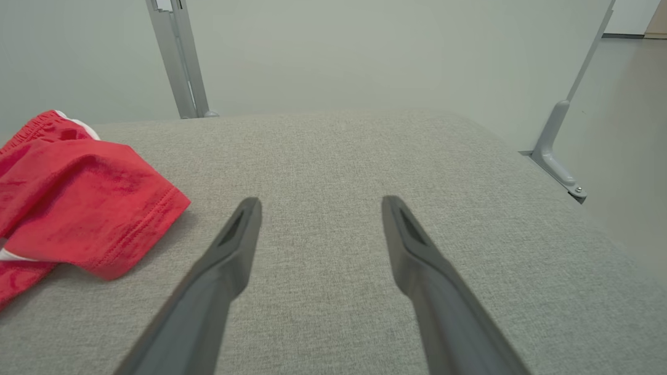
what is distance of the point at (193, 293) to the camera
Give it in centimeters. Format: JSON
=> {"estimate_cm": 7.0}
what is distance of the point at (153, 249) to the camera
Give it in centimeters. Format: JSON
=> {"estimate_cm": 21.9}
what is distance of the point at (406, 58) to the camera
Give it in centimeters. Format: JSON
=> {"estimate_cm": 66.8}
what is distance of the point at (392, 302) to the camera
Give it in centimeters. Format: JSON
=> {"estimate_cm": 20.6}
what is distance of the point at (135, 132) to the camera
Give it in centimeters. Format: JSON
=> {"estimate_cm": 35.6}
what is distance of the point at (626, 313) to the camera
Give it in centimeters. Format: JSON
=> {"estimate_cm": 21.8}
